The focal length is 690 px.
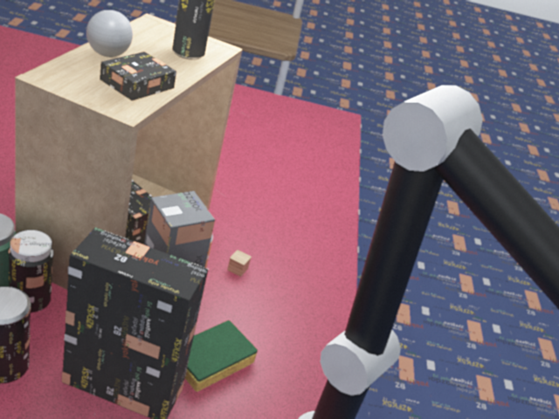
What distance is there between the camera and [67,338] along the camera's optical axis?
878mm

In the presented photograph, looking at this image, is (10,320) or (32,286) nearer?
(10,320)

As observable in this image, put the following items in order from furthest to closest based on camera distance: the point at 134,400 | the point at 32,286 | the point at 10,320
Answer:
the point at 32,286
the point at 134,400
the point at 10,320

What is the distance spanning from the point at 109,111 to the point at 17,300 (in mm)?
270

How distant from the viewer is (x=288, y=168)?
1.513 metres

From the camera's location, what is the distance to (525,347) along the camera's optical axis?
2.182 metres

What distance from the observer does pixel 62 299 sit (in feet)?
3.451

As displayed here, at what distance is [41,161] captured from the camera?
3.142ft

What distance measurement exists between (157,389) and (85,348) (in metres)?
0.108

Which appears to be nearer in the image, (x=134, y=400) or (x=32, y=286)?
(x=134, y=400)

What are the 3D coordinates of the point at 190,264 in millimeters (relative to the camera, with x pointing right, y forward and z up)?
(-108, 836, -66)

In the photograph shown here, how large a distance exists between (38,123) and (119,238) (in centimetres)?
21.7

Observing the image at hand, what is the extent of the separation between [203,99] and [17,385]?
560mm

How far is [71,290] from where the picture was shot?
83.0 centimetres

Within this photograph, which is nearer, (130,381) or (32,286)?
(130,381)

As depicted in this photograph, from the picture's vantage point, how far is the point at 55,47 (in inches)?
68.23

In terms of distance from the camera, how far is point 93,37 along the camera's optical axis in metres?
0.970

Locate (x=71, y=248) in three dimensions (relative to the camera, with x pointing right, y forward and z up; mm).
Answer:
(-312, 1021, -58)

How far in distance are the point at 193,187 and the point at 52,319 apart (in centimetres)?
39.3

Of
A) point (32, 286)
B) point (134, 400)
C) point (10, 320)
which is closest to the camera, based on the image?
point (10, 320)

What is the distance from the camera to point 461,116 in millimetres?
642

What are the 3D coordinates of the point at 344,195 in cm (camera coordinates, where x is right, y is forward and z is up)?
(13.8, 147.2, 2.9)

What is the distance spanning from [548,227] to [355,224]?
0.762 metres
